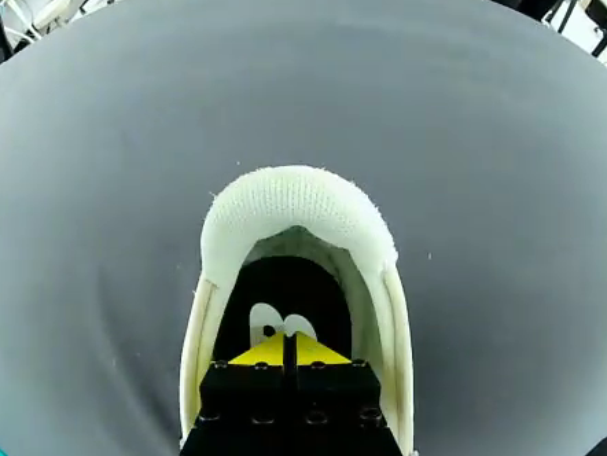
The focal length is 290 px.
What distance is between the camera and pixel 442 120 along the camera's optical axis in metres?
0.196

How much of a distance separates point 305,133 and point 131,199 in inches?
5.35

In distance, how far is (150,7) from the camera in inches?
9.93

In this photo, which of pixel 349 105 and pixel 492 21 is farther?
pixel 492 21

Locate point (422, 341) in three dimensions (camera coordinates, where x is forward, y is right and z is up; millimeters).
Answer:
(159, 74, -70)

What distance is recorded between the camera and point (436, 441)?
14.1cm

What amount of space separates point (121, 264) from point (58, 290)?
7.6cm

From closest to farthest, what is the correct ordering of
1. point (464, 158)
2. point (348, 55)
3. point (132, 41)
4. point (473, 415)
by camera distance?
point (473, 415), point (464, 158), point (348, 55), point (132, 41)

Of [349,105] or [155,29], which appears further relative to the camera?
[155,29]

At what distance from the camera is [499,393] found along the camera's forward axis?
146 millimetres

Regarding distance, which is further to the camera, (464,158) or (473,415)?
(464,158)

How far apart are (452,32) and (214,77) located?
0.807 ft

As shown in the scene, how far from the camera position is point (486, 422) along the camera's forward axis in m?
0.141

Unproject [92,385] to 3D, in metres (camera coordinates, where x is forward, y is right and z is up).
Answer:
(0.152, -0.157, -0.121)

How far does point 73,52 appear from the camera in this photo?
9.62 inches

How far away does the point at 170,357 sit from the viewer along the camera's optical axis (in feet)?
0.523

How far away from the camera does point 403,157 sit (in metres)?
0.188

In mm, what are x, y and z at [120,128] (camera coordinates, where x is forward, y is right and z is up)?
(203, -157, 86)

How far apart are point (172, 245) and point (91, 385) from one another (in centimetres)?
13.4

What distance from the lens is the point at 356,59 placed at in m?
0.211

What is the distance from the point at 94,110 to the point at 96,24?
8.16 inches

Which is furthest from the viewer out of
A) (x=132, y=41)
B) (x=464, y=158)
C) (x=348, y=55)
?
(x=132, y=41)

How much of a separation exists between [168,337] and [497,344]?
22.1 centimetres
